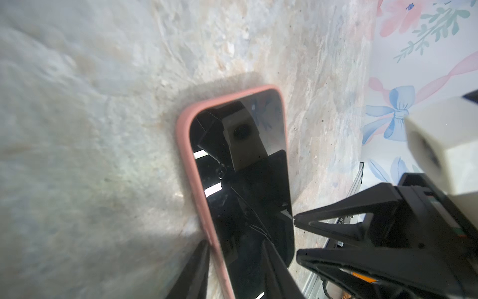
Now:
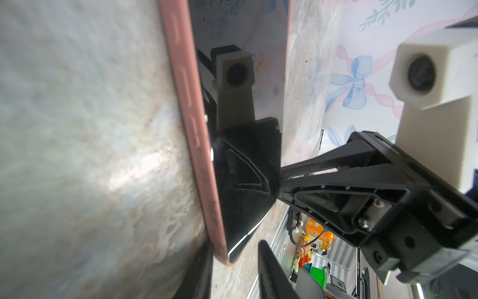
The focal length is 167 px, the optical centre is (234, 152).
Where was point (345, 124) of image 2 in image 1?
[389, 156]
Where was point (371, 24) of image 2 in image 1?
[407, 56]
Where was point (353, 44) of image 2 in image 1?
[389, 75]
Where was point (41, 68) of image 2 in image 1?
[133, 229]
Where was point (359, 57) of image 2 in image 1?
[397, 88]
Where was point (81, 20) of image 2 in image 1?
[150, 199]
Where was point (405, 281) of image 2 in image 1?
out of view
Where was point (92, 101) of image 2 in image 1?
[152, 234]
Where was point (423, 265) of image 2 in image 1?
out of view
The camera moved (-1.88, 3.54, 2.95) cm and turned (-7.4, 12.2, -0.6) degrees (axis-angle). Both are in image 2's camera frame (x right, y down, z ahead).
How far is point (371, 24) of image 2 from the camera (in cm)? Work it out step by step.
Match in image 1: (407, 56)
Lens distortion: small, but non-square pixels can throw off triangulation
Depth ≈ 44.7 cm
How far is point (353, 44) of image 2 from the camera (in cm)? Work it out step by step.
Match in image 1: (389, 75)
Lens distortion: small, but non-square pixels can throw off triangulation
Depth ≈ 48.0 cm
